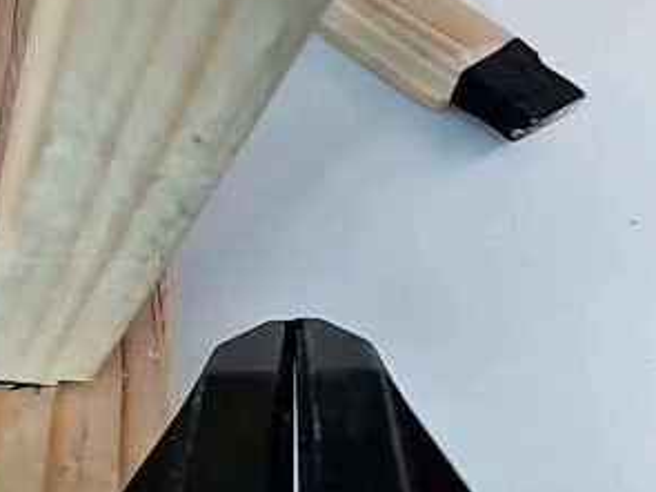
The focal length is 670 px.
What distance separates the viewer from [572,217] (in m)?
0.230

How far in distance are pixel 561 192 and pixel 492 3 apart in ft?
0.396

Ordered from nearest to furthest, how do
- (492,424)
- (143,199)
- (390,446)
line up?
(390,446), (143,199), (492,424)

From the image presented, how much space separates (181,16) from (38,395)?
2.93 inches

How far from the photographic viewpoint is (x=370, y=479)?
2.47 inches

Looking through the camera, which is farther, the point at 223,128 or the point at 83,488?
the point at 83,488

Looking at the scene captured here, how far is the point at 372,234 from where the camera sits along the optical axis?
0.638 ft

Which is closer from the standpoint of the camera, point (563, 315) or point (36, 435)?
point (36, 435)

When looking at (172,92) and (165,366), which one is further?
(165,366)

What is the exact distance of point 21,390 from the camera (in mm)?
116

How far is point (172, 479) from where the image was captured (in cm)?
6.3

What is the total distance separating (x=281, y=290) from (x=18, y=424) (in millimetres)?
72

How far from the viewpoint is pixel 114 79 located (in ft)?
0.250

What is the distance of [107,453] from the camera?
11.0cm

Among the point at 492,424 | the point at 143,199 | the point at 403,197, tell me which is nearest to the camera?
the point at 143,199

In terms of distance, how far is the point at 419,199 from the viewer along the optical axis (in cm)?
21.0

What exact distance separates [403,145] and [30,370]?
148 mm

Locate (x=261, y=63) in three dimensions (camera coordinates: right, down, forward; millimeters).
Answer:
(-8, -21, 78)

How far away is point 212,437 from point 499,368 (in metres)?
0.123

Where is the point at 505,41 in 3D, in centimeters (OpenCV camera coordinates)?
(6.4, -7.3, 25.6)

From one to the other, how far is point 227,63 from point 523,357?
5.18 inches

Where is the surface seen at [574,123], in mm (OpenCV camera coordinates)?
(93, -46, 268)

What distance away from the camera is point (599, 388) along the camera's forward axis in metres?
0.182
